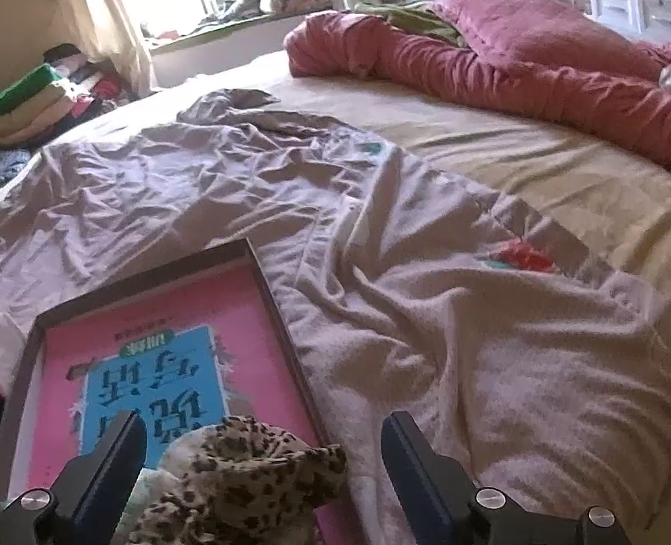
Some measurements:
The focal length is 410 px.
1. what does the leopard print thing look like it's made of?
it looks like soft fabric.
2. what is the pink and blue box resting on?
the rumpled cover on the bed
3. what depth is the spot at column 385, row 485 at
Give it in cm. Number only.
19.6
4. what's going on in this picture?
a gripper is over a bed with rumpled covers, with a spotted cloth and a pink and blue box in front of it and folded clothes piled up in the back.
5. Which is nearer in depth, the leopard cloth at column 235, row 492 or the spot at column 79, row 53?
leopard cloth at column 235, row 492
